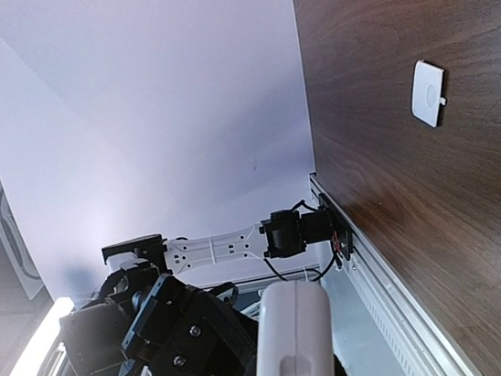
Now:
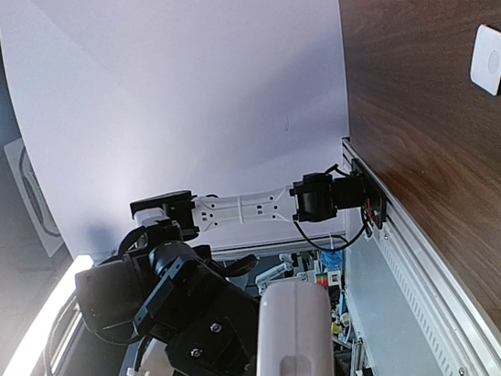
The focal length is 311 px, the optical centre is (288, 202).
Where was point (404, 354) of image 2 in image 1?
out of view
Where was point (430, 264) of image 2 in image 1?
[394, 291]
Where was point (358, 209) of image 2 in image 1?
[328, 242]
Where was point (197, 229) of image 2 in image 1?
[171, 272]
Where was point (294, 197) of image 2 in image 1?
[264, 234]
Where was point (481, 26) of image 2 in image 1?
[418, 63]
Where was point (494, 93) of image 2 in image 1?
[433, 125]
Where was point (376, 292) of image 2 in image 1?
[351, 321]
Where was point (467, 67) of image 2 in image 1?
[409, 101]
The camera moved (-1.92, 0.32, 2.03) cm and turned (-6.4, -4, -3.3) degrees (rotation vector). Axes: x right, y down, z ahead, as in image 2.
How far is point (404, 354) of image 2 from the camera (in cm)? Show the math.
Same point in image 1: out of view, so can't triangulate
Estimated depth ~ 46.4 cm
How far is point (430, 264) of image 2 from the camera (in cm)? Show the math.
Same point in image 1: (394, 291)
Lens distortion: too large to triangulate
Estimated depth ~ 35.6 cm
